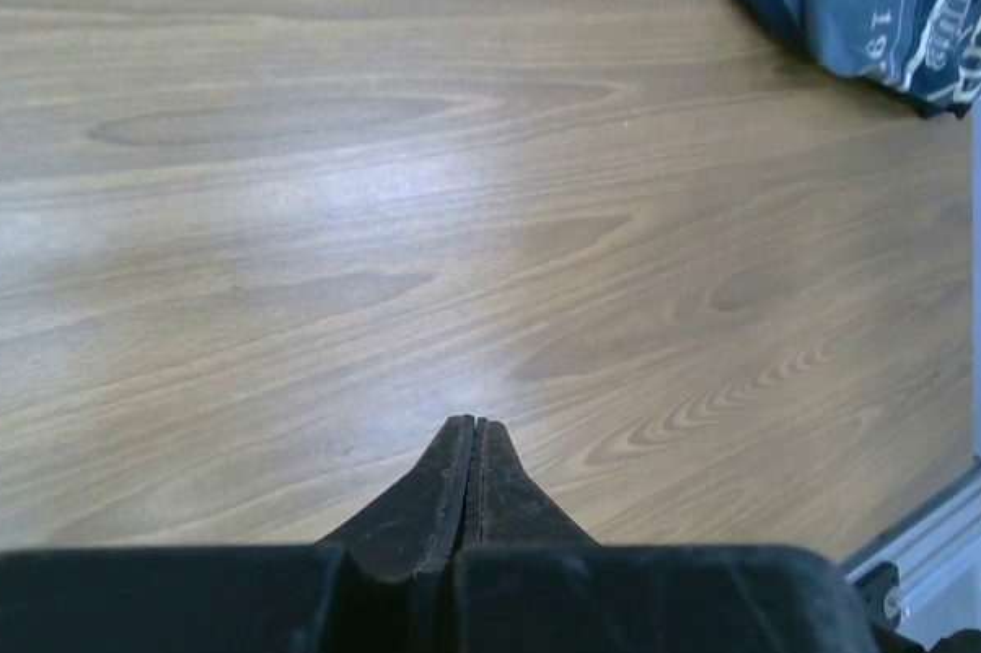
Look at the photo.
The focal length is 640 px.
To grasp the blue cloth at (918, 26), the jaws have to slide right.
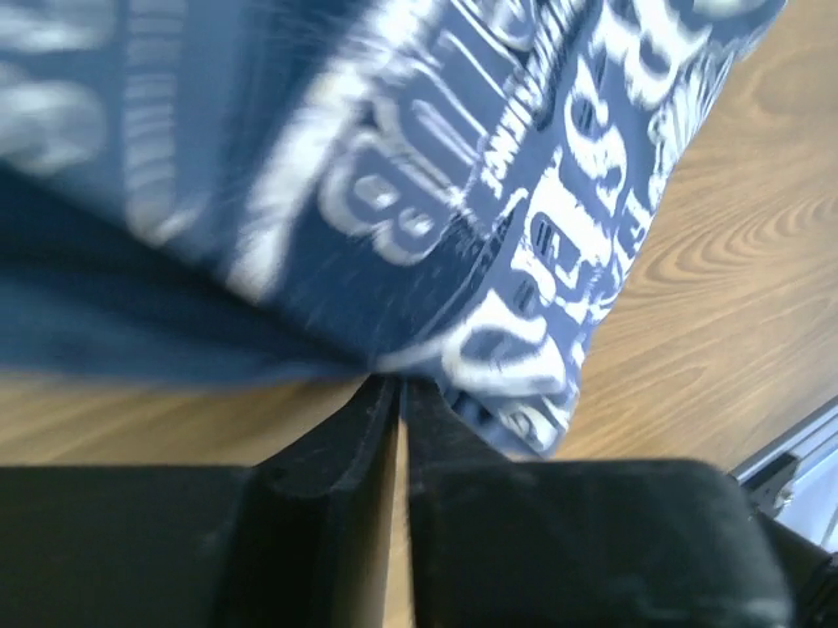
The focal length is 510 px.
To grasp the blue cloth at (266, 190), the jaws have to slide left.
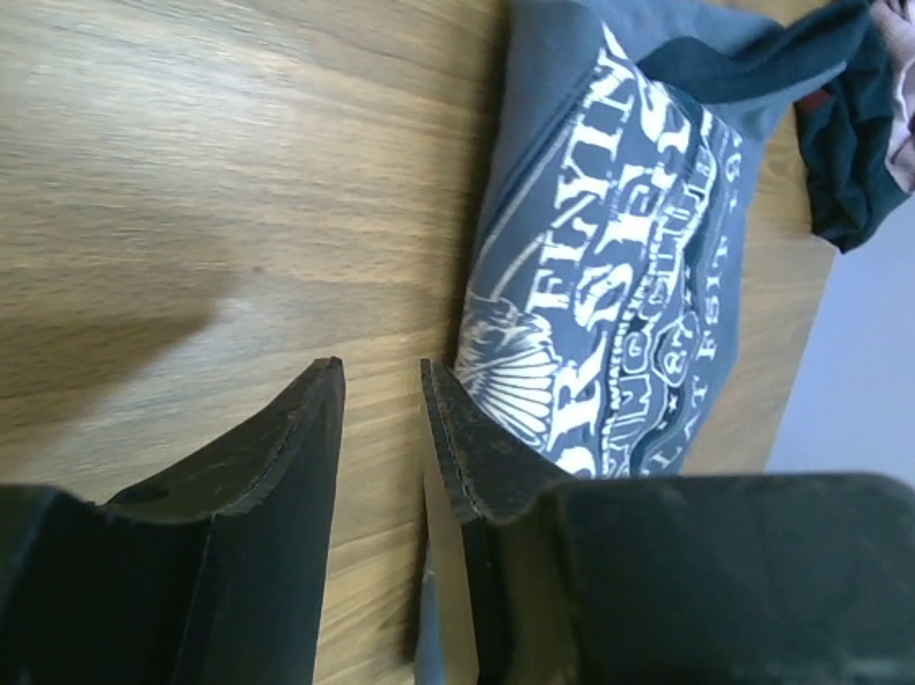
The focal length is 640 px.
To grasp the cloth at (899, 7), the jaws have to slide right.
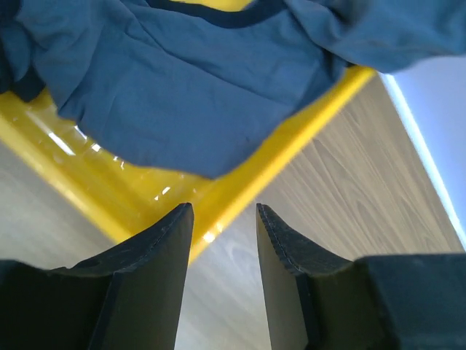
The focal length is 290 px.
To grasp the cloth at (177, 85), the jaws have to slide left.
